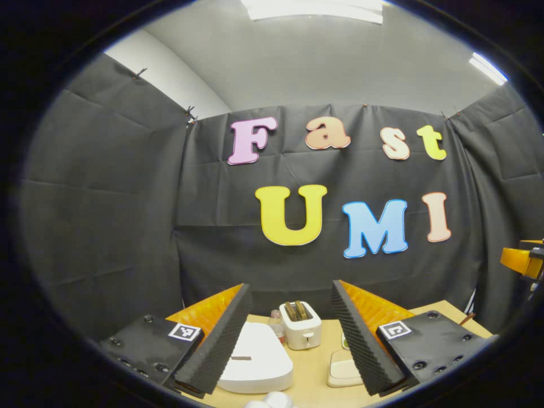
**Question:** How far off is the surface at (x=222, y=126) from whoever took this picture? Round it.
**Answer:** 77 centimeters

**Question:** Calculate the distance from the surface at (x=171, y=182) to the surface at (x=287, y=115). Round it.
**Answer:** 66 centimeters

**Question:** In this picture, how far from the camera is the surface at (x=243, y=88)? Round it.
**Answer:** 185 centimeters

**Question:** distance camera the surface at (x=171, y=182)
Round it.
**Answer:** 81 centimeters

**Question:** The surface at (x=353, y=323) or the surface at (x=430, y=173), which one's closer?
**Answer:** the surface at (x=353, y=323)

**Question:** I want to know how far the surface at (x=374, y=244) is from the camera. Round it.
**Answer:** 54 centimeters

